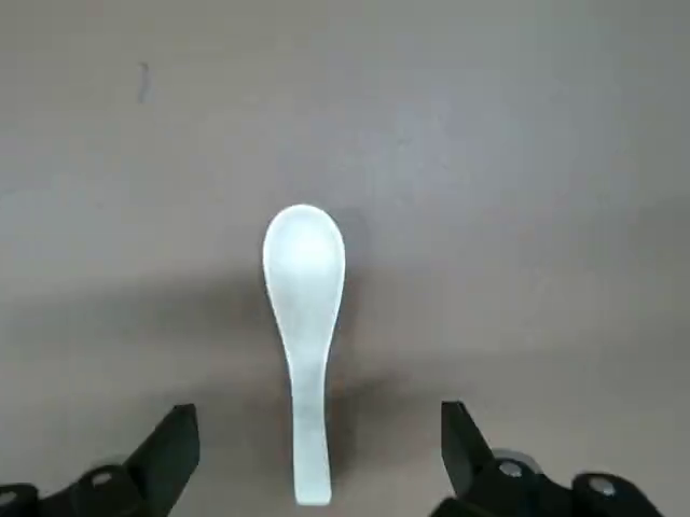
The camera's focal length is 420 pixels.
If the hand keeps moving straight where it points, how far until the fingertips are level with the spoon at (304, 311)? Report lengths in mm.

35

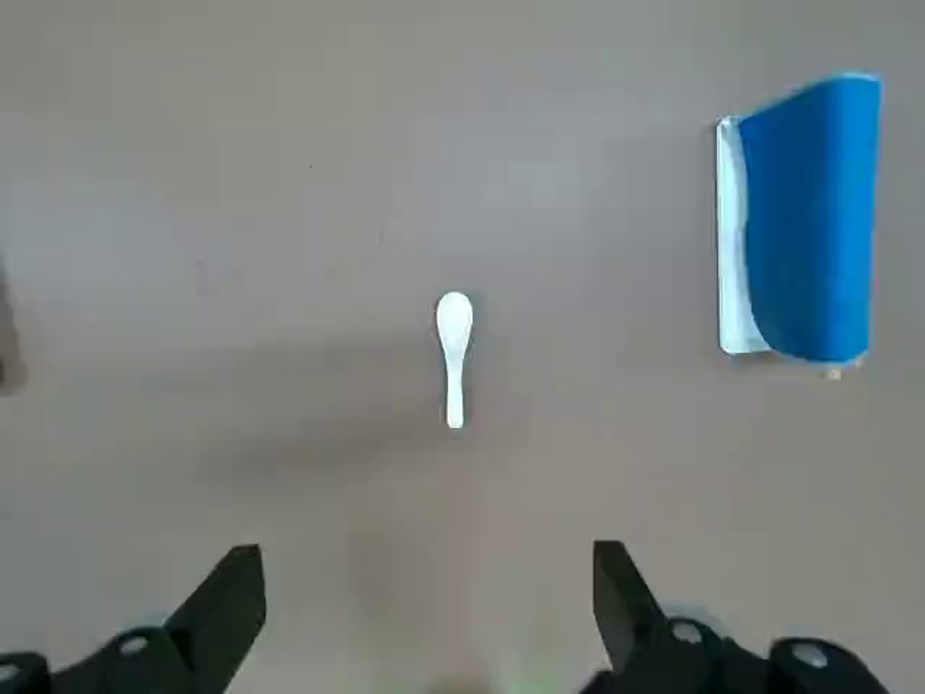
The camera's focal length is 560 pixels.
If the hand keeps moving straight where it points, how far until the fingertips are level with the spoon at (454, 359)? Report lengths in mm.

428

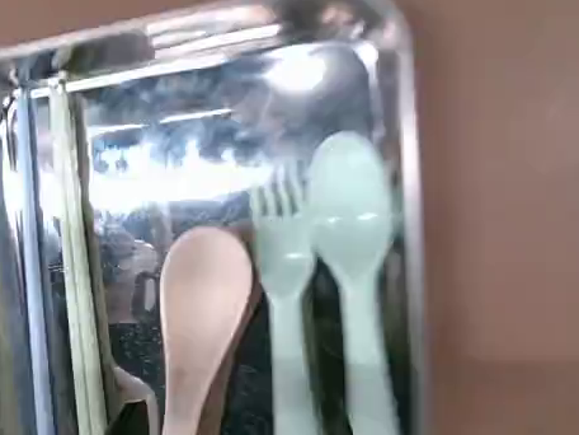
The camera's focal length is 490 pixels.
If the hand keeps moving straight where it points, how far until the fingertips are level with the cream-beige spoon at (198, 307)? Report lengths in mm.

40

